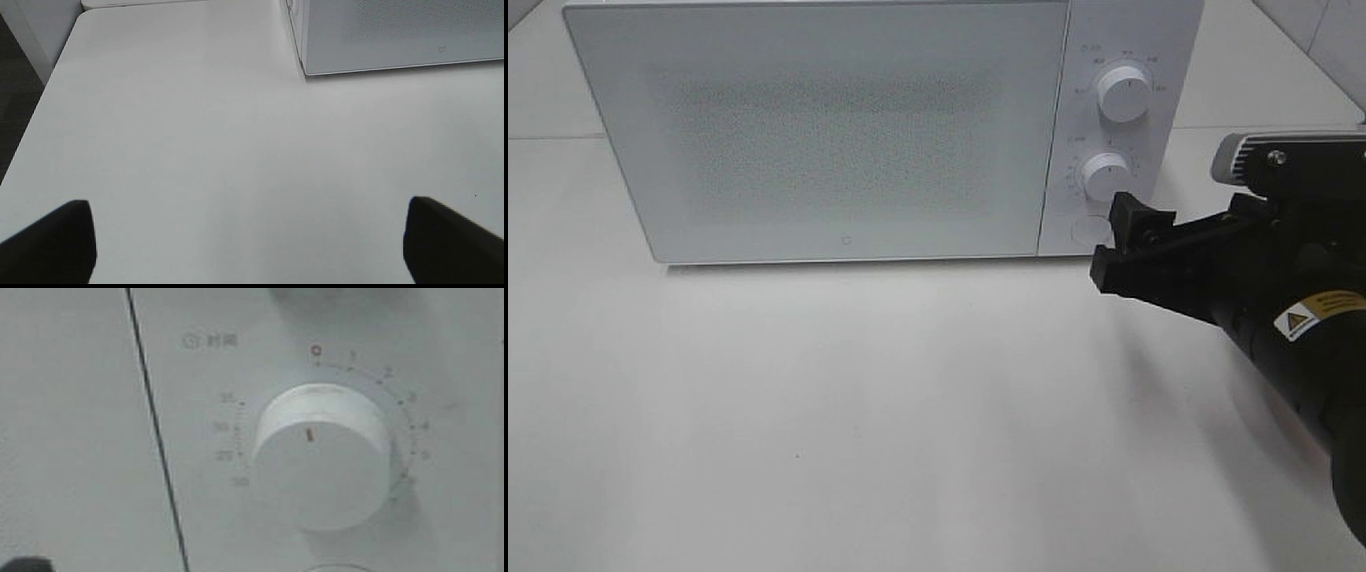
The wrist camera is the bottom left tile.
By my estimate, the timer knob at 322,449 is 9 in from the camera.
